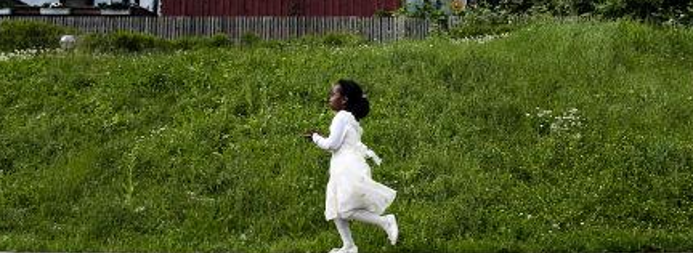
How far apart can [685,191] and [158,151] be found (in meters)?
5.94

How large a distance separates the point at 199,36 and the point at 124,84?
483cm

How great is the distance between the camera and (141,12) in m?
20.5

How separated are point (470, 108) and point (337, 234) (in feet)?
12.1

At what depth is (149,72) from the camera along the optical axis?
37.3ft

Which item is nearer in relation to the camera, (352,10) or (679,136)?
(679,136)

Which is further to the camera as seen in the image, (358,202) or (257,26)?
(257,26)

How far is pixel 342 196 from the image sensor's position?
569cm

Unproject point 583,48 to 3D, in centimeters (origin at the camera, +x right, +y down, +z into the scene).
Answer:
(388, -127, 1171)

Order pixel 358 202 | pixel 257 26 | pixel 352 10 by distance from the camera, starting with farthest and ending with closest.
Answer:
pixel 352 10 > pixel 257 26 > pixel 358 202

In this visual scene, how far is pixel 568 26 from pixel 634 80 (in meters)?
2.72

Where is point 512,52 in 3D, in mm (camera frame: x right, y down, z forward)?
(2716, -1220, 11728)

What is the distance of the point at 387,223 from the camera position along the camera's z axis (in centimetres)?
591

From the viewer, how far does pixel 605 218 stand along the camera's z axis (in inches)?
270

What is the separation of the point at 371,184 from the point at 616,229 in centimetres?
243

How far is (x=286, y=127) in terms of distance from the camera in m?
9.38

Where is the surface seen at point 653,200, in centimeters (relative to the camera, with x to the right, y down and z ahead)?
(304, 74, 707)

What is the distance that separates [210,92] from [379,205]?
5.54 m

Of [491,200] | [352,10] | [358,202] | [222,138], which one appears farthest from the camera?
[352,10]

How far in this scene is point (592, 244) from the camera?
6.20m

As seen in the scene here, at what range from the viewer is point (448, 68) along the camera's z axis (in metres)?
11.0

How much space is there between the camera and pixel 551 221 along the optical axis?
6.78 meters

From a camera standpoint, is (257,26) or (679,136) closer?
(679,136)
